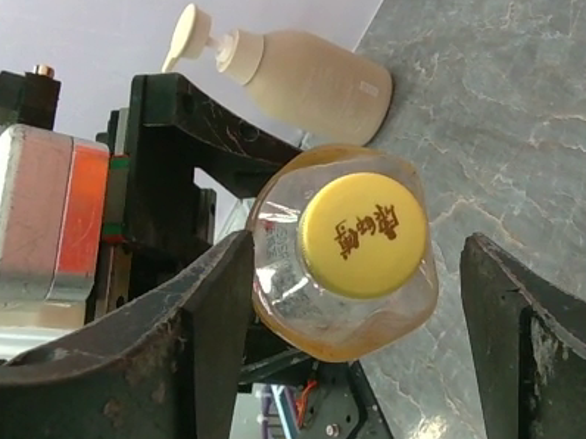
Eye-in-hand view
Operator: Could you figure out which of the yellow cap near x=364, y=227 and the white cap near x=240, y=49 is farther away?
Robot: The white cap
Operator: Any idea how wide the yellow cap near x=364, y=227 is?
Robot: 3.0cm
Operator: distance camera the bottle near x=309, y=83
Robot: 51.9cm
